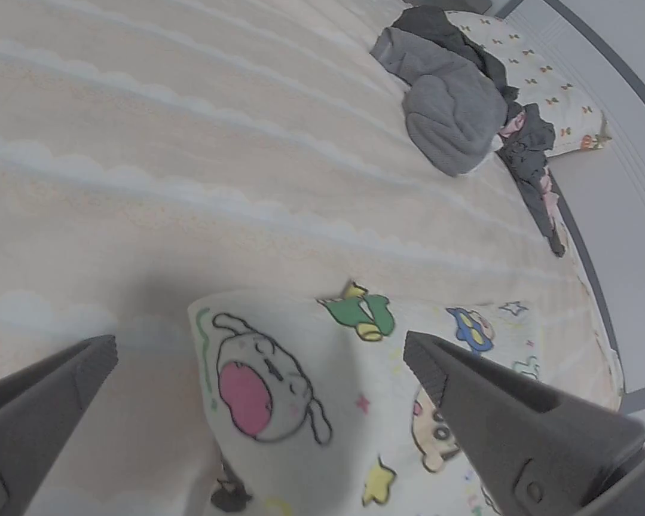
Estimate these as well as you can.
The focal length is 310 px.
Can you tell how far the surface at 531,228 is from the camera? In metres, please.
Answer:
0.57
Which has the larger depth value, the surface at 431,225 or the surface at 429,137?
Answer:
surface at 429,137
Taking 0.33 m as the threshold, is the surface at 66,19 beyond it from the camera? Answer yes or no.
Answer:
No.
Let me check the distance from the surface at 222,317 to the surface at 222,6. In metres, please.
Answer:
0.33
